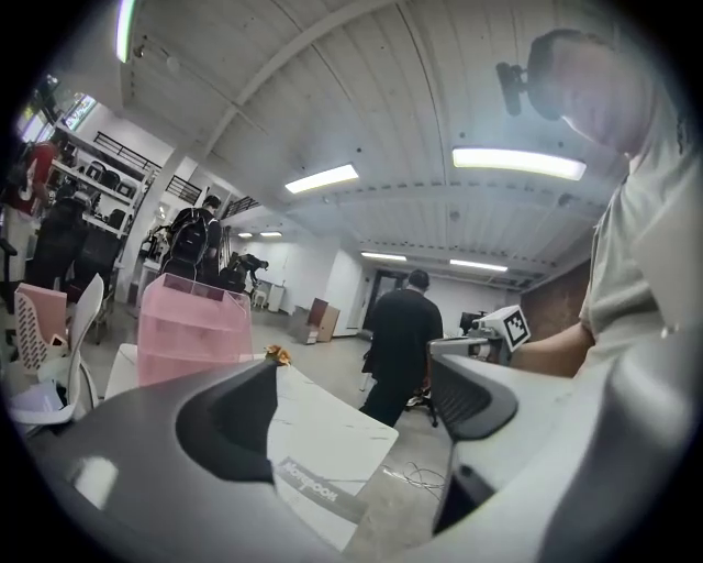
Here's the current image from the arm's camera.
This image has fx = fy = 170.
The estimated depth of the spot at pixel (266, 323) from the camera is 370 cm.
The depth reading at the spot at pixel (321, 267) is 419 cm.
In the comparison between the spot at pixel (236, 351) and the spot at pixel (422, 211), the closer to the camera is the spot at pixel (236, 351).
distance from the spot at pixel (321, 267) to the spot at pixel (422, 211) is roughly 271 cm
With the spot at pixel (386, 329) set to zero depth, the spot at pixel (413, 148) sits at 43 cm.
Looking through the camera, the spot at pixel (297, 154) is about 198 cm away.
